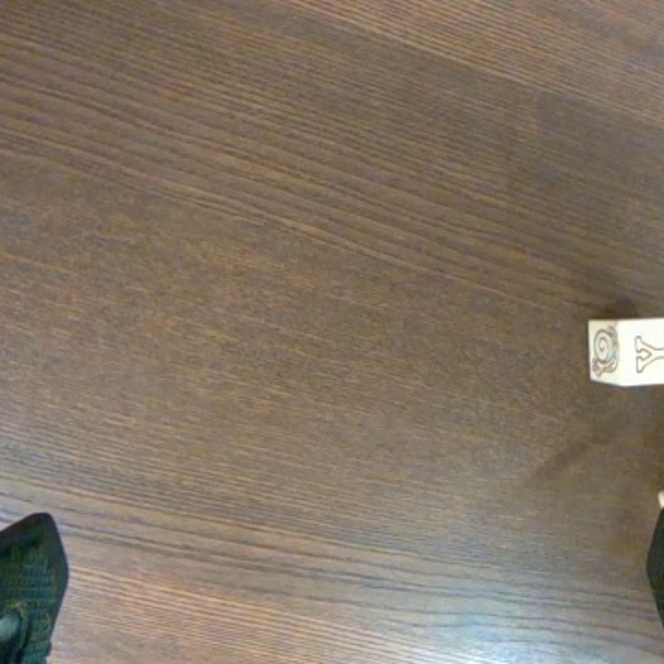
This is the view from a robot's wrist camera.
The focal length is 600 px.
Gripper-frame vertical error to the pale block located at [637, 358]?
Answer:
Go 2.3 inches down.
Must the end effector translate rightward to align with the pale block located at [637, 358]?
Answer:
yes
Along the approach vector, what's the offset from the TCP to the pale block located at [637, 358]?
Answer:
6.7 inches in the pointing direction.
